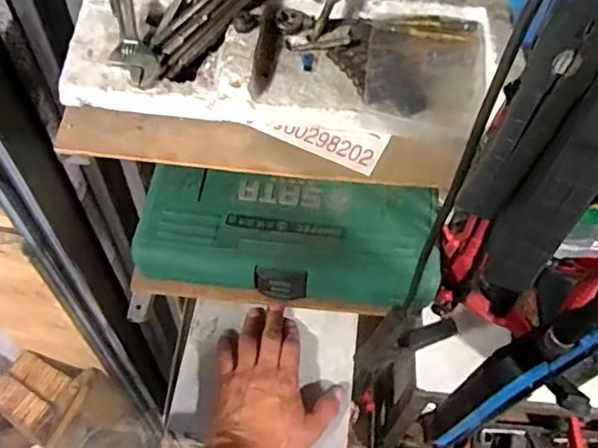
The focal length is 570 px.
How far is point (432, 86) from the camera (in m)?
0.342
